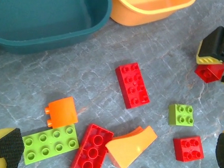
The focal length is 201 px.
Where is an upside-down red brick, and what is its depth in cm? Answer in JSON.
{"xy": [90, 152], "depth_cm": 24.7}
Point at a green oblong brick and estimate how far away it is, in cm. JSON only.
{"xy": [50, 145], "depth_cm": 24.1}
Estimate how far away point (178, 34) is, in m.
0.38
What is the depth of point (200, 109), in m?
0.34
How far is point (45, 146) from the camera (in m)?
0.24
